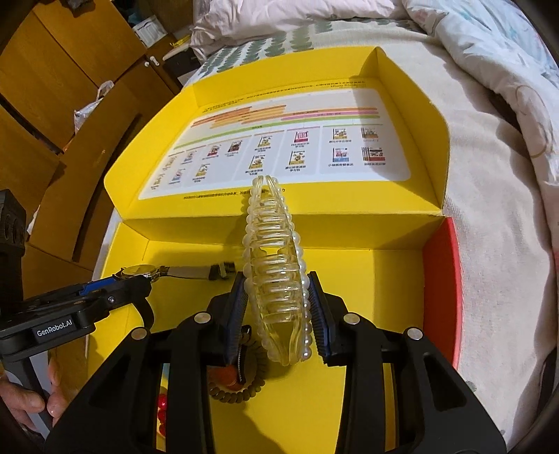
Q1. quick q: the surface at [328, 64] farther from cam than the surface at [374, 352]?
A1. Yes.

Q2. Guess how far the surface at [286, 335] is from the lens. Measure in cm.
A2. About 10 cm.

Q3. Compute the depth of the surface at [186, 341] in camera coordinates. Measure in cm.
A3. About 6 cm.

Q4. The surface at [223, 342] vs the surface at [164, 153], which is nearer the lens?
A4. The surface at [223, 342].

Q5. i need the depth for the surface at [417, 180]
Measure in cm.
A5. About 12 cm.

Q6. How far are the surface at [186, 341] and the surface at [164, 153] from each other, in cm?
A6. About 28 cm.

Q7. How much is the distance from the surface at [286, 335] to the surface at [417, 180], in cm?
A7. About 13 cm.

